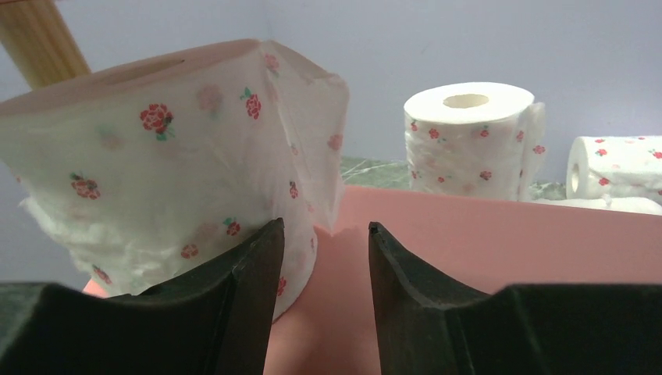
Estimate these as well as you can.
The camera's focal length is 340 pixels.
Question: How far does the point at (391, 20) lie from the point of view of this shot (millimeters)? Roughly is fine. Answer in JSON.
Answer: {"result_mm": 546}

Question: please estimate depth for the point at (206, 221)
Answer in millimeters. Roughly is fine. Answer in JSON.
Answer: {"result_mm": 132}

Question: How far from the point at (585, 106) is the point at (582, 136) (millimeters)? Roughly is fine. Answer in JSON.
Answer: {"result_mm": 43}

Question: I'd like the distance from the camera to the point at (178, 162). Answer in millimeters. Roughly is fine. Answer in JSON.
Answer: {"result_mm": 118}

Question: Depth of the point at (582, 136) from the viewer (millimeters)? Roughly is fine. Answer in JSON.
Answer: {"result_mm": 476}

Question: dist the point at (297, 347) to the point at (391, 20) (millimeters)? Roughly is fine. Answer in JSON.
Answer: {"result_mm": 534}

Question: what is distance between the point at (206, 221) and the point at (544, 224)
Answer in millimeters. Roughly is fine. Answer in JSON.
Answer: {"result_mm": 168}

